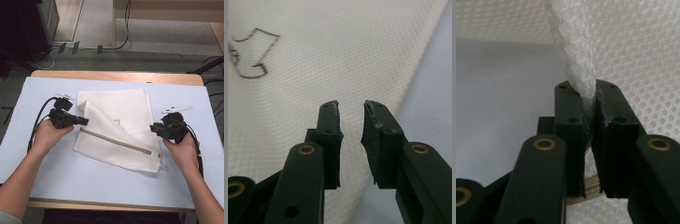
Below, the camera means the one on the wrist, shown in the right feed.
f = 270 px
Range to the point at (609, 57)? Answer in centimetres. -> 15.2 centimetres.
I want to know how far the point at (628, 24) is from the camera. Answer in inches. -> 6.2 inches.
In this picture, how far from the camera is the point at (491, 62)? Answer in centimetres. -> 15.4 centimetres.
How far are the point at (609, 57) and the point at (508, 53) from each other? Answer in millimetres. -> 61 millimetres.
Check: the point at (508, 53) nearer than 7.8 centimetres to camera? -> No.
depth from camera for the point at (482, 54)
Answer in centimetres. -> 15.3 centimetres.
